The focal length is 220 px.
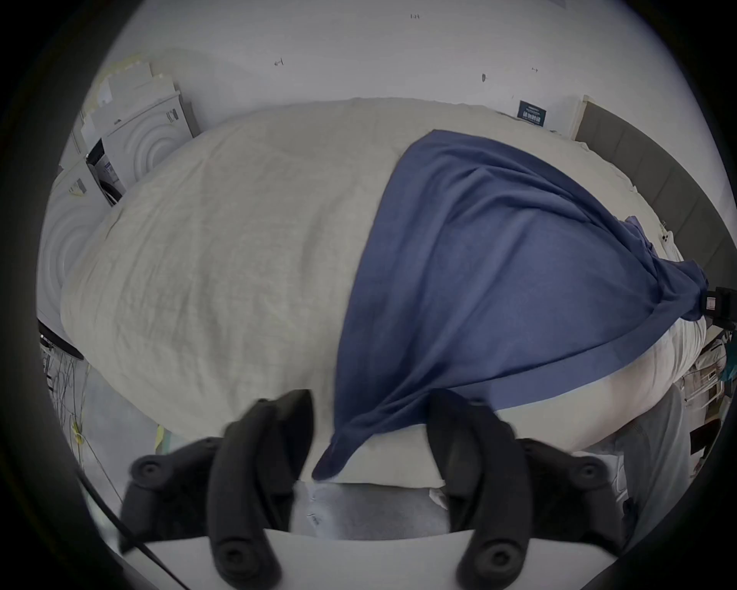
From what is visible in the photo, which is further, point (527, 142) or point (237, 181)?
point (527, 142)

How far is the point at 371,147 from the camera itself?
0.292 m

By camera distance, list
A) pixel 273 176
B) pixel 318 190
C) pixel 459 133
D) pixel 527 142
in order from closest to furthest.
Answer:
pixel 318 190
pixel 273 176
pixel 459 133
pixel 527 142

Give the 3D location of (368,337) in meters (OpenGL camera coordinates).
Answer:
(-0.001, -0.027, -0.138)

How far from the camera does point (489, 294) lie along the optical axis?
15.1cm

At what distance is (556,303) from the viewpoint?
5.74 inches

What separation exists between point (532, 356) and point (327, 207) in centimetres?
22.5

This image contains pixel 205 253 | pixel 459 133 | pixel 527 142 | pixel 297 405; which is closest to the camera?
pixel 297 405

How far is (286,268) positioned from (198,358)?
10.3cm

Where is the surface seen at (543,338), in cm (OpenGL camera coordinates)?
(13.4, -3.3, -13.1)

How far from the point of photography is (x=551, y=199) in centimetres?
20.7

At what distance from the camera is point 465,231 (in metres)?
0.184

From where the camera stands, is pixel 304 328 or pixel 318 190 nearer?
pixel 304 328

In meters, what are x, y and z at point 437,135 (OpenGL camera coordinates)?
(0.125, 0.295, -0.318)

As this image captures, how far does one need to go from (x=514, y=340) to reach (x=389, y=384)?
94mm

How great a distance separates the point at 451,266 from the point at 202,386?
21.4 centimetres

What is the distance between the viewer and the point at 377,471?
10.1 cm

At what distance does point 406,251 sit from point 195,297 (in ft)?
0.631

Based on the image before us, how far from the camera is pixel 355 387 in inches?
4.86

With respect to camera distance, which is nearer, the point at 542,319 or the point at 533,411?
the point at 533,411

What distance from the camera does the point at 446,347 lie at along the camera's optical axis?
0.132m

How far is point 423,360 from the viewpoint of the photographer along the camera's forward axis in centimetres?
12.8

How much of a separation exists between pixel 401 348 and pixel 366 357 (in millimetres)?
23
